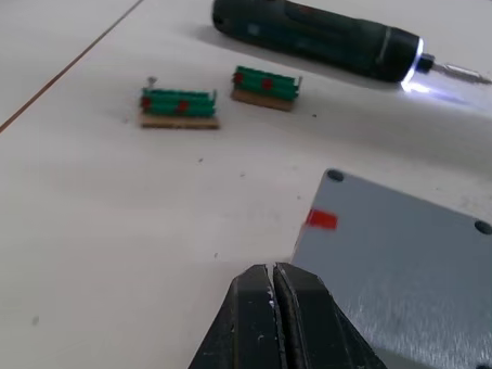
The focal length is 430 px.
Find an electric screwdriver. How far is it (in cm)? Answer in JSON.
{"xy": [377, 51], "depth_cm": 32.3}
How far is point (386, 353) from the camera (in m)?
0.124
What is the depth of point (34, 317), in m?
0.174
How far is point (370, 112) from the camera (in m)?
0.308
